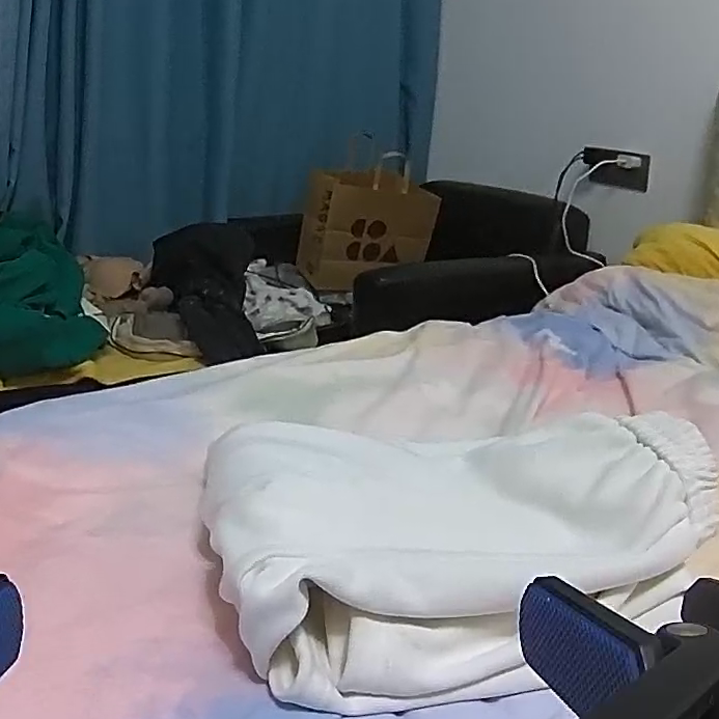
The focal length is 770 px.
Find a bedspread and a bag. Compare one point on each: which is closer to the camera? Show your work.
Bedspread: pixel (130, 688), depth ~ 41.6 cm
Bag: pixel (366, 219), depth ~ 191.2 cm
Comparison: 41.6 < 191.2
Answer: bedspread
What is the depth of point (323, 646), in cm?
42.6
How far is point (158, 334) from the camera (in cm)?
149.4
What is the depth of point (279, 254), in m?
2.02
